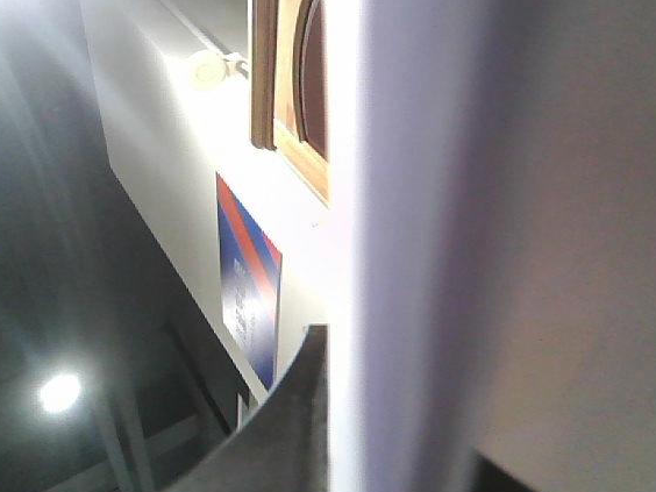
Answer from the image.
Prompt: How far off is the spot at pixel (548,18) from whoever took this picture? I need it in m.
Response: 0.268 metres.

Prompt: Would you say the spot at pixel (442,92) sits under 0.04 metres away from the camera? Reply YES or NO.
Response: NO.

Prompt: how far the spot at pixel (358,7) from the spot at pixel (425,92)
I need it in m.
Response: 0.021 metres.

